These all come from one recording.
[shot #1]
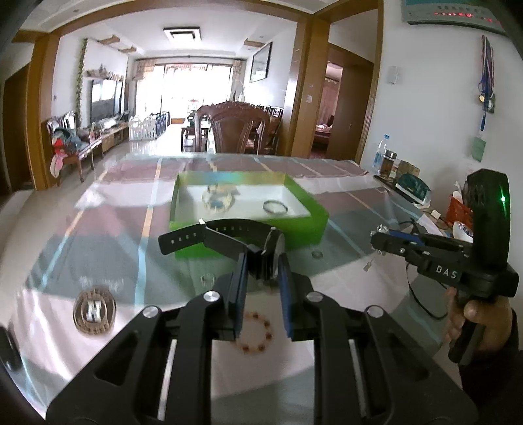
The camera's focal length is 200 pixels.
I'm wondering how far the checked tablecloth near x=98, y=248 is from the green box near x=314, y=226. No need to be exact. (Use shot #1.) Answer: Approximately 41 cm.
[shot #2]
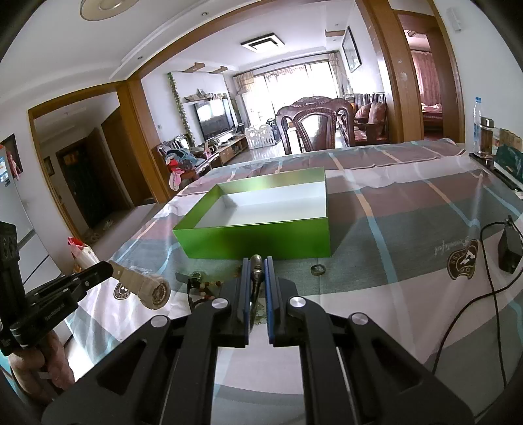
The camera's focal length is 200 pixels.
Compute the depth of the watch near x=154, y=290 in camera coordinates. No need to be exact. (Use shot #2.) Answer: Maybe 17 cm.
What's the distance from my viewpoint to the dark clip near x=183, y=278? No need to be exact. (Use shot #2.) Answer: 33 cm or so.
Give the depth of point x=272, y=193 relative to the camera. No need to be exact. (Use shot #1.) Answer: Close to 53 cm.
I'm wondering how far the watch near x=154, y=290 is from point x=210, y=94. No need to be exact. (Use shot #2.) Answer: It comes to 533 cm.
